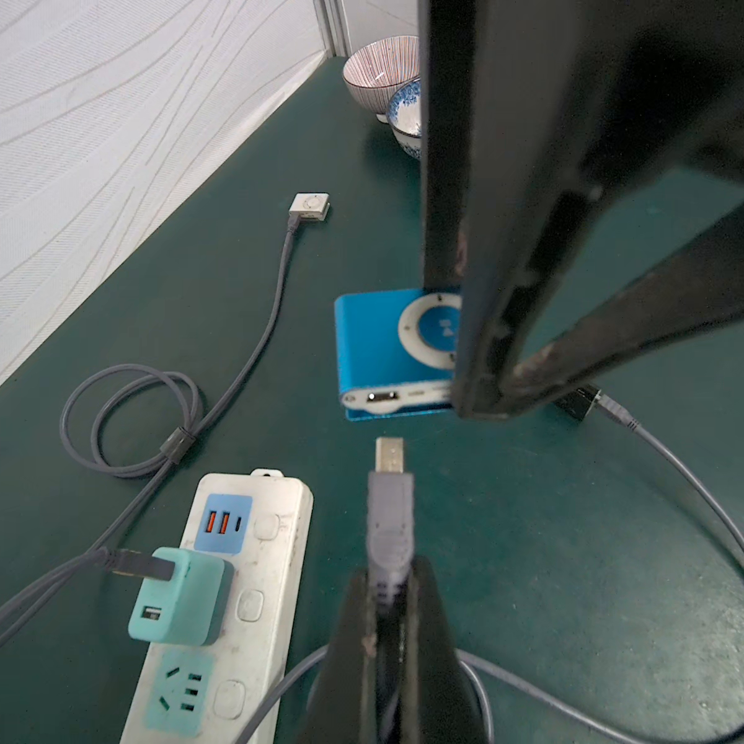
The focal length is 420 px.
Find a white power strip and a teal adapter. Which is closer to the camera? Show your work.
White power strip: at (201, 686), depth ≈ 22.8 cm
Teal adapter: at (176, 615), depth ≈ 20.7 cm
Comparison: 20.7 < 22.8
Closer to the camera: teal adapter
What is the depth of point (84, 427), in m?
0.38
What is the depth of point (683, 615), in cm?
22.7
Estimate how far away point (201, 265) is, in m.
0.46
